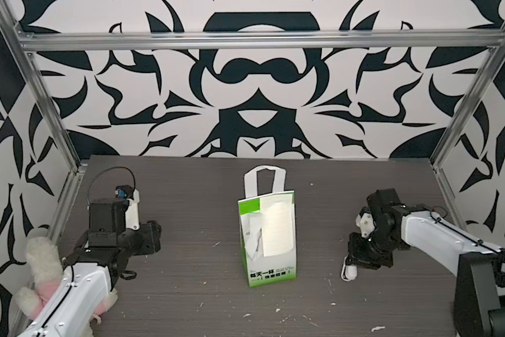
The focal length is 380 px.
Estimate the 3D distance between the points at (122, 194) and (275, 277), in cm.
40.8
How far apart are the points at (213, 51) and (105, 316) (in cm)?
70.5
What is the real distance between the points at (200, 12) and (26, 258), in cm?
70.7
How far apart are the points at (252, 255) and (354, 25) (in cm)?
61.5
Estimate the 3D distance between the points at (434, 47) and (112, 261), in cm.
93.9
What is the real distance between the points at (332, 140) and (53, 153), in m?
0.860
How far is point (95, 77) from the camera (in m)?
1.042
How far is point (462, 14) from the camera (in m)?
0.924
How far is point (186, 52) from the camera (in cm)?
99.2
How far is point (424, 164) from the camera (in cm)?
125.7
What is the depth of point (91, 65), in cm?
101.1
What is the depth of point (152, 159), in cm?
123.9
